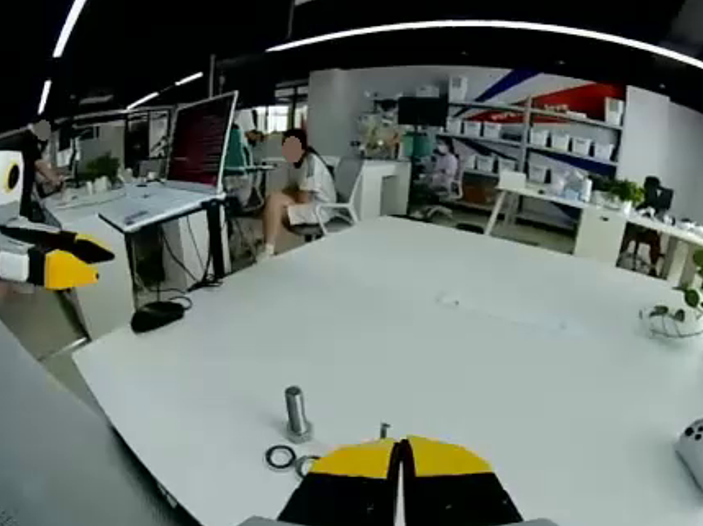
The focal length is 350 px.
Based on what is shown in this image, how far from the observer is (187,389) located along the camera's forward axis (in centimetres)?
42.0

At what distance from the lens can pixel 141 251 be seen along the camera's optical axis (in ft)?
7.463

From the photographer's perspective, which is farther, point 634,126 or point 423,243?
point 634,126

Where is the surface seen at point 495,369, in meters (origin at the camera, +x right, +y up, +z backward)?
(0.217, -0.161, -0.475)

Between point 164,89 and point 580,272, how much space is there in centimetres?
575.2

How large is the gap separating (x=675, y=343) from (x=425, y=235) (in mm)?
846

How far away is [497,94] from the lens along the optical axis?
5.147m

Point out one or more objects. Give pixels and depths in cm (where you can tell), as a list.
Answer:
- stud [299,412]: 34.1 cm
- grey mesh chair [17,516]
- washer [281,457]: 32.4 cm

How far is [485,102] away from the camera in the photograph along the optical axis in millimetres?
5239

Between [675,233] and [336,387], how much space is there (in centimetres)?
335.9

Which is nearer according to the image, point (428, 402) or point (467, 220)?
point (428, 402)

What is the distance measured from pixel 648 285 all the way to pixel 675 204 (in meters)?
4.995

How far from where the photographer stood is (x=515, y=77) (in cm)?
488.5

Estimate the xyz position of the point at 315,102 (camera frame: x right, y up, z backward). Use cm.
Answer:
(-69.8, 288.6, -574.7)

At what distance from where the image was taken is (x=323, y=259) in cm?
89.9

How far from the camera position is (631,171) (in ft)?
12.963

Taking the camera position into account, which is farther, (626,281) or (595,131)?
(595,131)

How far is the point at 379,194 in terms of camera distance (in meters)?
4.199
